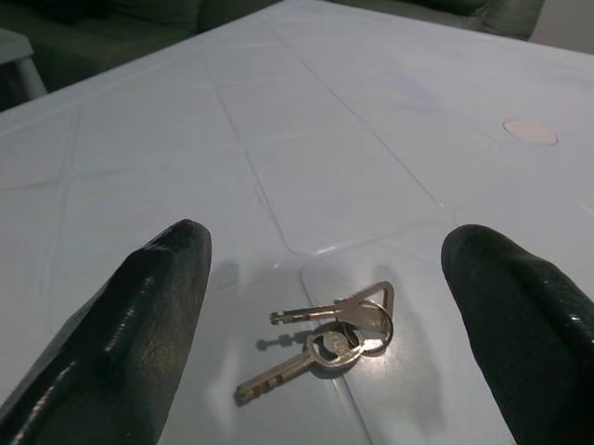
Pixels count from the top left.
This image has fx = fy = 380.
<question>What's the z-distance of the keys at pixel (329,337) from the camera? In mm, please.</question>
<answer>166 millimetres</answer>
<question>Along the viewing direction, how far away is the spot at (479,296)? In mm, please.</question>
<answer>87 millimetres</answer>
<question>Which one is more distant from the lens: the spot at (452,264) or the spot at (200,168)?</question>
<answer>the spot at (200,168)</answer>
<question>what depth is the spot at (391,190) at
In mm, please.</question>
<answer>257 millimetres</answer>
<question>What's the z-distance of the spot at (514,329) from the camera? In mm, please.</question>
<answer>72 millimetres</answer>
<question>How far off is the spot at (159,182) from whoever took this picture? In mm, please.</question>
<answer>234 millimetres</answer>
<question>how far away is the spot at (14,260) from the camera in this shot
In mm, please.</question>
<answer>178 millimetres</answer>
